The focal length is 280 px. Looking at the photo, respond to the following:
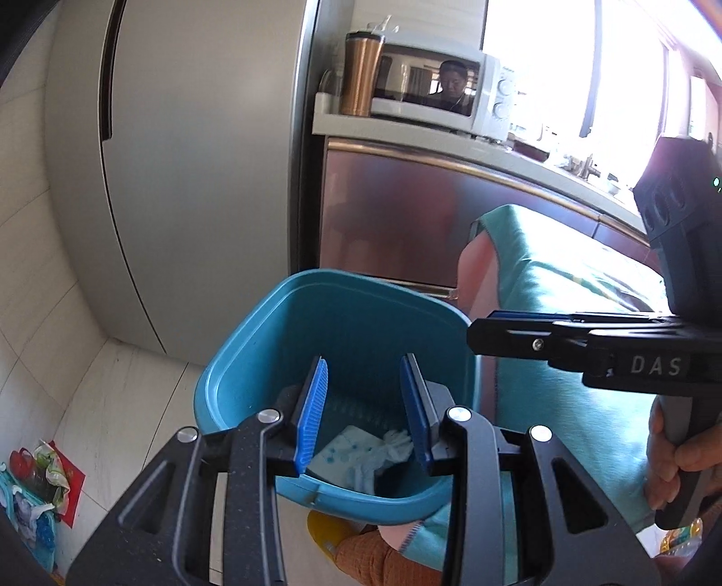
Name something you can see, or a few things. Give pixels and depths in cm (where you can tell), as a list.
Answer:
- paper cup [336,455]
- cloth-covered table [564,307]: 19.0 cm
- fridge [190,171]: 42.2 cm
- bin [253,343]: 21.7 cm
- microwave [433,97]: 56.0 cm
- tissue [397,444]

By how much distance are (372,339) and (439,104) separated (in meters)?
0.62

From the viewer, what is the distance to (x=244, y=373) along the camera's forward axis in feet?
0.69

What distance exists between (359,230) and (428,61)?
482 mm

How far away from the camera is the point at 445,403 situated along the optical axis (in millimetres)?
84

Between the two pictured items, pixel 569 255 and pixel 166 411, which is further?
pixel 166 411

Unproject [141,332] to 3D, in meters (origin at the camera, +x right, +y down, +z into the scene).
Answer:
(-0.742, 0.135, 0.706)

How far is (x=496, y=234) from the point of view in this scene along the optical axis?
15.64 inches

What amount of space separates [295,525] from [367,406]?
0.49 m

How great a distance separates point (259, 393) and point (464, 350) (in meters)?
0.19

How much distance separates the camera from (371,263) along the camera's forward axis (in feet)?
2.14

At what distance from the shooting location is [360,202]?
561 mm

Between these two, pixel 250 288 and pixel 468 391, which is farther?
pixel 250 288

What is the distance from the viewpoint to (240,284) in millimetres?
584

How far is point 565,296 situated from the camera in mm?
204

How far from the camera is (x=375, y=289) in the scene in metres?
0.26

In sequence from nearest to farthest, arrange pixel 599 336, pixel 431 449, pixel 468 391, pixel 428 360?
pixel 431 449 < pixel 599 336 < pixel 468 391 < pixel 428 360

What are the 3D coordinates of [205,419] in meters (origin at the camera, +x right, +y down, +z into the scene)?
(-0.095, 0.077, 0.136)
